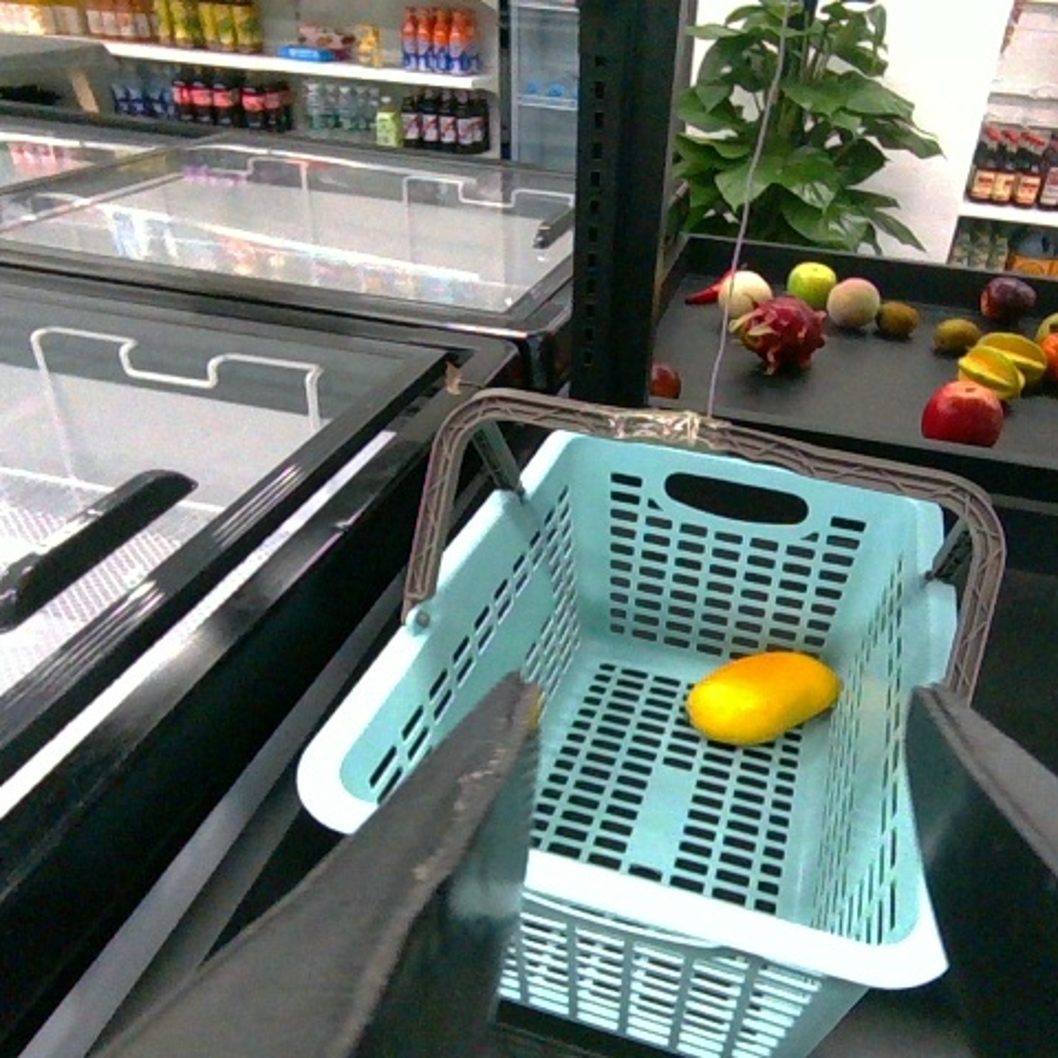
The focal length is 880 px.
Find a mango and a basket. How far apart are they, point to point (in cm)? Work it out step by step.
Mango: at (763, 695), depth ~ 64.7 cm
Basket: at (591, 576), depth ~ 71.9 cm
Offset in the image plane ~ 15.5 cm
Depth offset = 71.9 - 64.7 = 7.2 cm
Distance = sqrt(offset in the image plane**2 + depth offset**2) = sqrt(15.5**2 + 7.2**2) = 17.1 cm
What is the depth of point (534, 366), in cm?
93.7
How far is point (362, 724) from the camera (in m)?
0.415
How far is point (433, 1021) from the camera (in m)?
0.066
